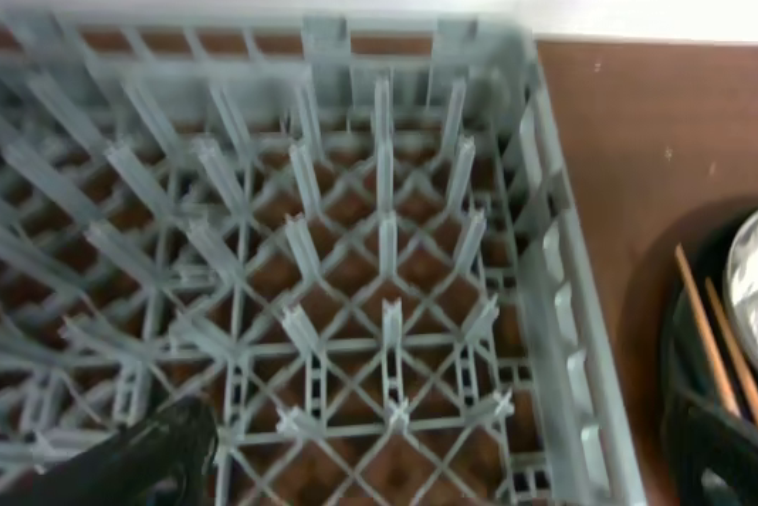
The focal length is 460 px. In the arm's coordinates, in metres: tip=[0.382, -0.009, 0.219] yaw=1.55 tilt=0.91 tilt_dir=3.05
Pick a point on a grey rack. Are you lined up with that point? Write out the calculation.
Grey rack: pixel (178, 294)
Where the gripper would land, going straight down: (407, 458)
Offset right in the image ≈ -0.164 m
Offset up in the image ≈ 0.102 m
Image right, in the arm's axes = (cos(yaw), sin(yaw)) = (cos(1.55), sin(1.55)) = (0.021, 1.000)
Image up, in the arm's axes = (-sin(yaw), cos(yaw)) = (-1.000, 0.021)
Move = offset right · image right + offset up · image up = -0.164 · (0.021, 1.000) + 0.102 · (-1.000, 0.021) = (-0.105, -0.162) m
Target = tip + move = (0.382, -0.009) + (-0.105, -0.162) = (0.277, -0.171) m
Distance to move = √((-0.105)² + (-0.162)²) = 0.193 m
Lined up (within 0.02 m)? 0.193 ≥ 0.02, so no
